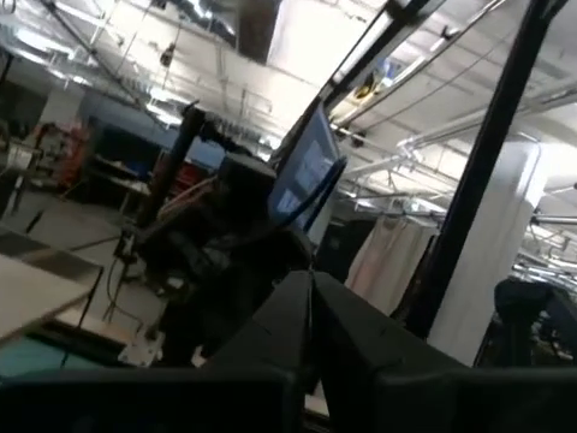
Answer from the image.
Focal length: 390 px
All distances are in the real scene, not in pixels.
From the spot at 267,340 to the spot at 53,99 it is 4.8 meters.
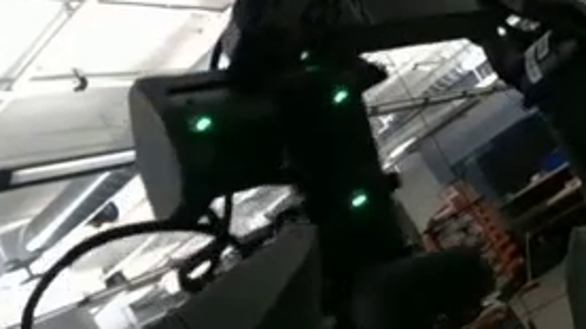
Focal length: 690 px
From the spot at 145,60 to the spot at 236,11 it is 3.9 meters.
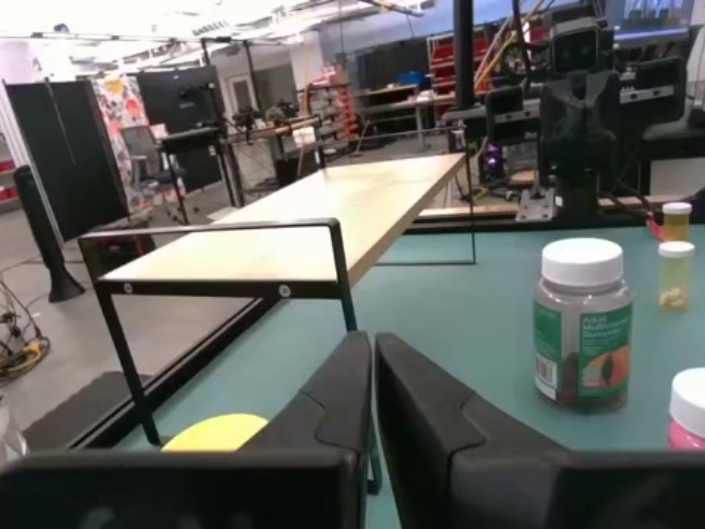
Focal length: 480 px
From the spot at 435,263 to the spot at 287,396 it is 0.3 meters.
